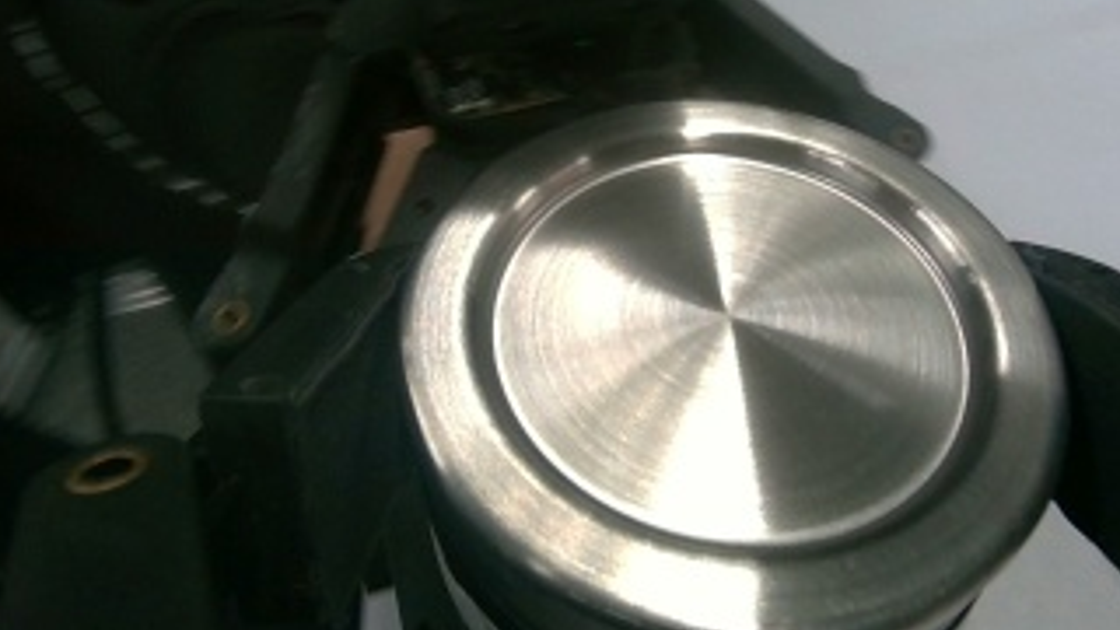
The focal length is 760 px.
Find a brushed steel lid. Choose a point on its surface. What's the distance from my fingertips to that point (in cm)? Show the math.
Where the fingertips would meet: at (702, 288), depth ≈ 11.2 cm
Brushed steel lid: at (729, 348), depth ≈ 7.4 cm
Forward = object depth − fingertip depth = 7.4 − 11.2 = -3.8 cm
Right of the fingertips ≈ 0.0 cm
Down from the fingertips ≈ 0.4 cm
Total distance = √(forward² + right² + down²) = √((-3.8)² + 0.0² + 0.4²) = 3.8 cm
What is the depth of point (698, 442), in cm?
6.8
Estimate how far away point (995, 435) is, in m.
0.070
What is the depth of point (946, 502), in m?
0.066
